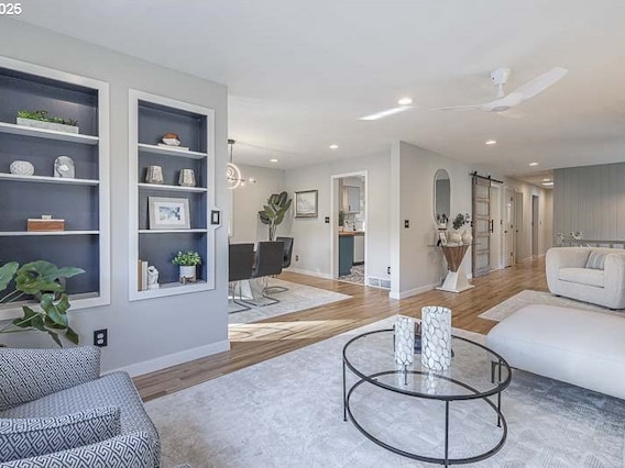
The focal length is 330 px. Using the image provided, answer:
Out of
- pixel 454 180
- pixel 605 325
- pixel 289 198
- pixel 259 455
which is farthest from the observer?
pixel 289 198

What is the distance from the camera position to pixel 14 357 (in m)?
1.43

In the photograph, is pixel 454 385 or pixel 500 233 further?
pixel 500 233

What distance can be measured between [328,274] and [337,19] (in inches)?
209

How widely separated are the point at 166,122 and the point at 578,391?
3738 millimetres

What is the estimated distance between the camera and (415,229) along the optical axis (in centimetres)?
532

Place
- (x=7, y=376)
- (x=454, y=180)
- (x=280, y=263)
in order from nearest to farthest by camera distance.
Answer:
(x=7, y=376), (x=280, y=263), (x=454, y=180)

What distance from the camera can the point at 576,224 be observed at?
724cm

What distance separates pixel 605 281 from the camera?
4309 millimetres

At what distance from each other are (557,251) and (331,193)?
392cm

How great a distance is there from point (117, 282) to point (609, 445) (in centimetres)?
316

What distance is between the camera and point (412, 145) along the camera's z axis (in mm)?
5212

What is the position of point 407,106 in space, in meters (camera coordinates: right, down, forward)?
(1.01, -1.36, 3.50)

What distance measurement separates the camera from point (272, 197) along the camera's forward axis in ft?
24.6

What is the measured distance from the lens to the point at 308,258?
737 centimetres

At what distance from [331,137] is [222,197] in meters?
2.42

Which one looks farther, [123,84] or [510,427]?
[123,84]

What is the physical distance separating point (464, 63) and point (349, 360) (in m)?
2.35

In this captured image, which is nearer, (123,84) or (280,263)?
(123,84)

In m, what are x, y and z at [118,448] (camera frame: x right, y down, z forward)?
(-0.42, 0.47, 0.74)

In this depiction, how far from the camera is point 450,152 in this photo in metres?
5.71

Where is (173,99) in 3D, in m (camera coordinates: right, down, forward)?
(-1.14, -1.11, 2.77)

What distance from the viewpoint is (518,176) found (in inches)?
341
